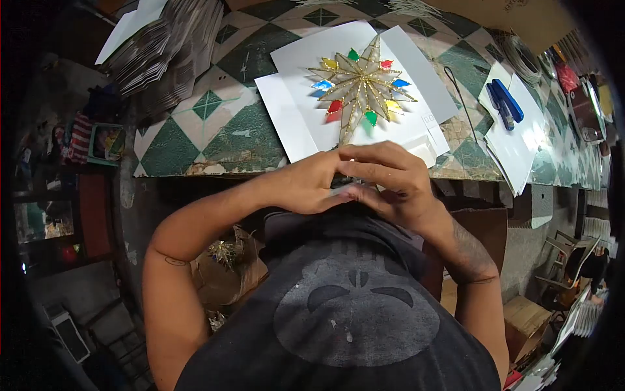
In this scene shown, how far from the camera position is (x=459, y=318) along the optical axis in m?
0.228

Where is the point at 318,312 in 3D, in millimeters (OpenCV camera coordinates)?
(1, 146, 209)

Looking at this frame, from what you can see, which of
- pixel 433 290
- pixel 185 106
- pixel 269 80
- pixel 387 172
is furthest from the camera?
pixel 433 290

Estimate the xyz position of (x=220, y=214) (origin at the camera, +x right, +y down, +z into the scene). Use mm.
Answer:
(-130, 32, 244)

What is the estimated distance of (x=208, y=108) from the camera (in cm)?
37.1

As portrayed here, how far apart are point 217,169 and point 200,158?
55 mm

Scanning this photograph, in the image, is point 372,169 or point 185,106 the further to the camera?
point 185,106

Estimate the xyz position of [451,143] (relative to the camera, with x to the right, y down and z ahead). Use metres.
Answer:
(0.260, -0.092, 0.321)

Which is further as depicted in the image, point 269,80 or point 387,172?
point 269,80

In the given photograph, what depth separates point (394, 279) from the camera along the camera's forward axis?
29.4 centimetres

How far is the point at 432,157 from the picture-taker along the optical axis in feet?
1.047

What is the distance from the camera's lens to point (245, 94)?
360mm

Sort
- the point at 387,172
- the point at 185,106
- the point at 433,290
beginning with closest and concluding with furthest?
the point at 387,172 < the point at 185,106 < the point at 433,290

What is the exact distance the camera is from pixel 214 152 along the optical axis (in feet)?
1.205

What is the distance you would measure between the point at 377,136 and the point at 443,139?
5.33 inches

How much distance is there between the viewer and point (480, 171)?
0.312m

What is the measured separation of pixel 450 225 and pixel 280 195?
24.7cm

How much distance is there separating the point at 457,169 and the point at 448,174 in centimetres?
2.7

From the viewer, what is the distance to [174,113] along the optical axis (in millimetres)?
384

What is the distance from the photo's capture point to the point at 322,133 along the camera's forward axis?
13.59 inches

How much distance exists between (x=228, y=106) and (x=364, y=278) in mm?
418

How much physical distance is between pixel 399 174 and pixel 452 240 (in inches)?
6.16

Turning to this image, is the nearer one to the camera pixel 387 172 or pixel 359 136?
pixel 387 172
